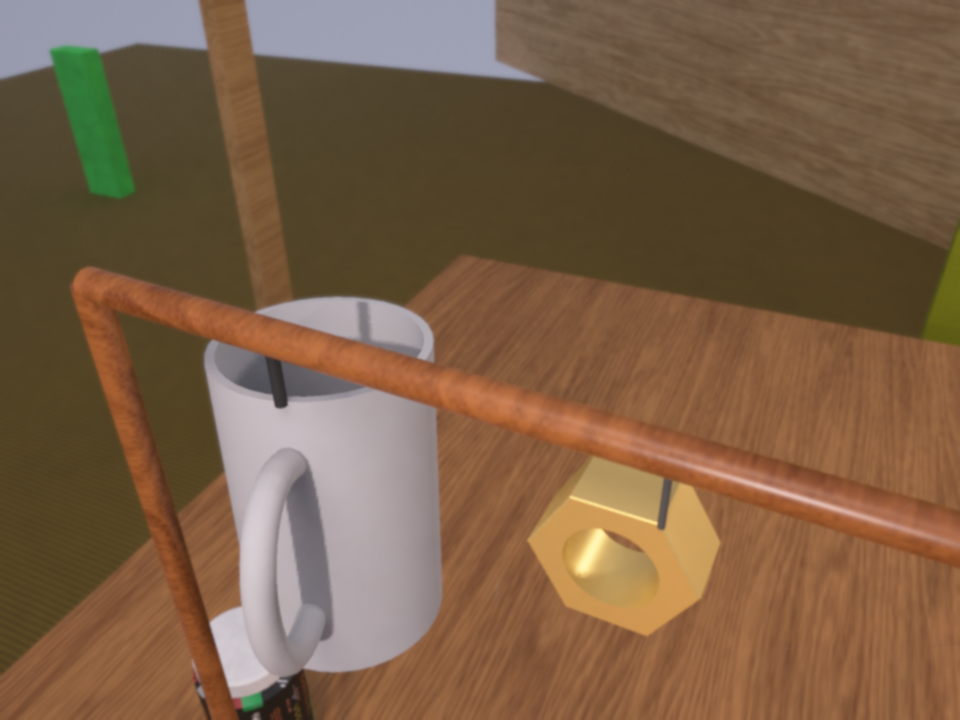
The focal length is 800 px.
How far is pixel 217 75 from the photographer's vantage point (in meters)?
1.468

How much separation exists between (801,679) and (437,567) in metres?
0.448

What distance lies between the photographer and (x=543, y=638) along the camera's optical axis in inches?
25.52

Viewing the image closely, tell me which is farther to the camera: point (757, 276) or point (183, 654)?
point (757, 276)

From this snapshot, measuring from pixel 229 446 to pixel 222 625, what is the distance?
0.327 meters

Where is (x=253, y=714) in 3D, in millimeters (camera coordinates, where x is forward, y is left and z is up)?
(500, 142, -223)

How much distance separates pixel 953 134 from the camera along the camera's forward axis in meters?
2.557

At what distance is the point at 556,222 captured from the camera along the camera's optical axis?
2918 millimetres

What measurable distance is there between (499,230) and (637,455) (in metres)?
2.740

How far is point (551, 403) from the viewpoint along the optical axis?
0.177 meters

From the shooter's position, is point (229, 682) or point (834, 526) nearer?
point (834, 526)

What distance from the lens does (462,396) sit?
184 mm

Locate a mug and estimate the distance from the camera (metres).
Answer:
[337,497], 0.242 metres

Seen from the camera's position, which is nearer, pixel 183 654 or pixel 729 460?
pixel 729 460

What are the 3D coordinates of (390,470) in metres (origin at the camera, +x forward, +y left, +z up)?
(0.247, 0.028, -0.034)

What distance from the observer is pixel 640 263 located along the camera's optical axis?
2.621 meters

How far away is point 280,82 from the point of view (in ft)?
15.576

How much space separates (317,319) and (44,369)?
2153 millimetres
